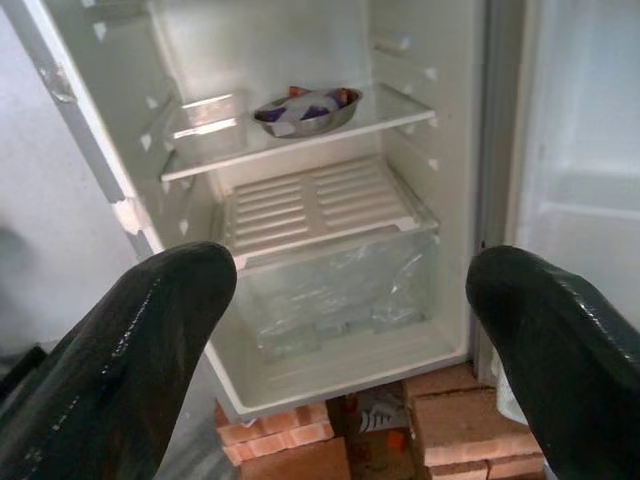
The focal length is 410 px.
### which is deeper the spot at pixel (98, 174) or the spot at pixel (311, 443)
spot at pixel (311, 443)

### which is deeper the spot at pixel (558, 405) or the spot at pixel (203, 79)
spot at pixel (203, 79)

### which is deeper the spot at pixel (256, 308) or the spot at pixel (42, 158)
spot at pixel (42, 158)

